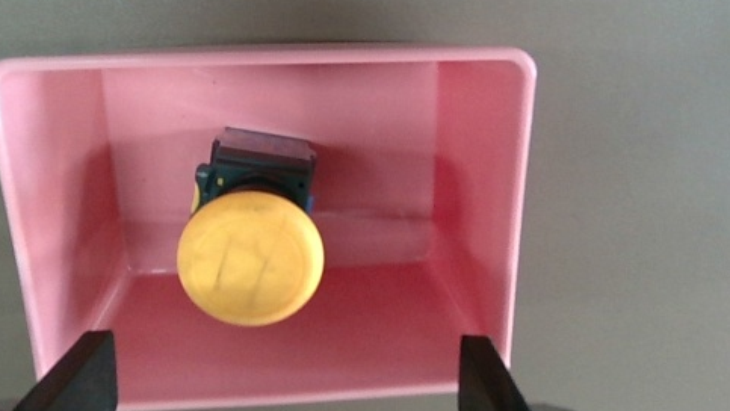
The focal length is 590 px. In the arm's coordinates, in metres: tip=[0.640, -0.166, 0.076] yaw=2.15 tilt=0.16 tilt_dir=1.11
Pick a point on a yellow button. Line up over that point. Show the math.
Yellow button: at (248, 259)
Where the gripper would land: (287, 233)
Error right in the picture ≈ -0.011 m
Error up in the picture ≈ 0.030 m, ignoring height (the point only appears below the landing spot because of the viewpoint)
Picture right, in the arm's axes = (cos(yaw), sin(yaw)) = (cos(2.15), sin(2.15)) = (-0.547, 0.837)
Picture up, in the arm's axes = (-sin(yaw), cos(yaw)) = (-0.837, -0.547)
Move = error right × picture right + error up × picture up = -0.011 × (-0.547, 0.837) + 0.030 × (-0.837, -0.547) = (-0.019, -0.026) m
New position = tip + move = (0.640, -0.166) + (-0.019, -0.026) = (0.621, -0.192) m
Length of the move = √((-0.019)² + (-0.026)²) = 0.032 m
Lined up before moving (within 0.02 m)? 0.032 ≥ 0.02, so no
